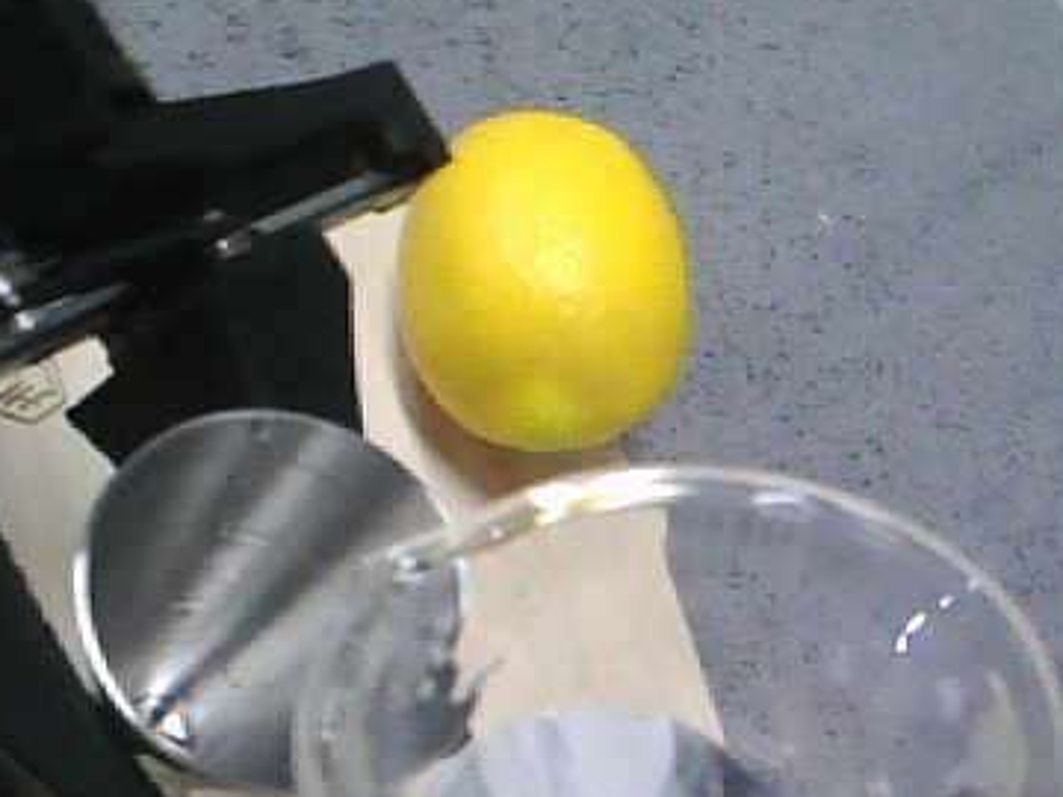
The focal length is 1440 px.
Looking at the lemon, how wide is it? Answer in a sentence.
I'd put it at 0.063 m.

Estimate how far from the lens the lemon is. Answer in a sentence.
That's 0.294 m.

